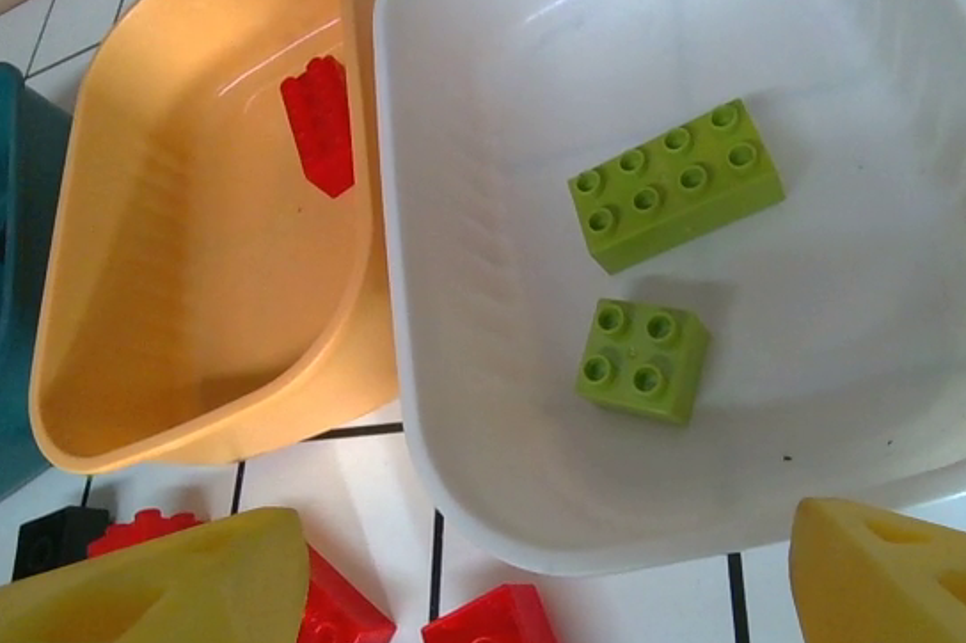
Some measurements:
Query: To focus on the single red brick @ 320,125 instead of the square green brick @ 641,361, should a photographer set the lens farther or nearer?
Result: farther
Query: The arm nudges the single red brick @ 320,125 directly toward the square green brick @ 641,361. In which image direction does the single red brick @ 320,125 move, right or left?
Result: right
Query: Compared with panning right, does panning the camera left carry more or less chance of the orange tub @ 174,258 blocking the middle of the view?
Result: more
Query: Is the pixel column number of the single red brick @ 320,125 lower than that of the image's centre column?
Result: yes
